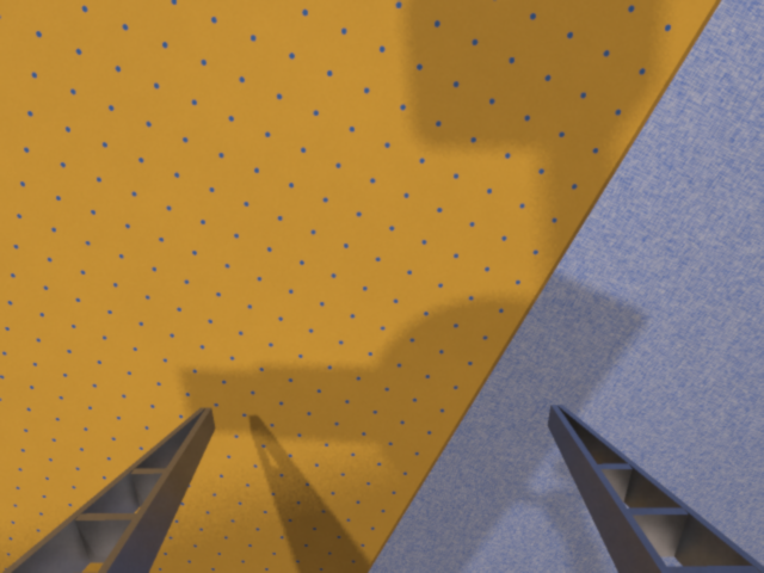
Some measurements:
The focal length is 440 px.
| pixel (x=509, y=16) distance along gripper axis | 0.011 m |
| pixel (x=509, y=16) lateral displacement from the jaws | right 0.028 m |
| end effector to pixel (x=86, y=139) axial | 0.017 m |
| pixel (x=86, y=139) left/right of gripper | left |
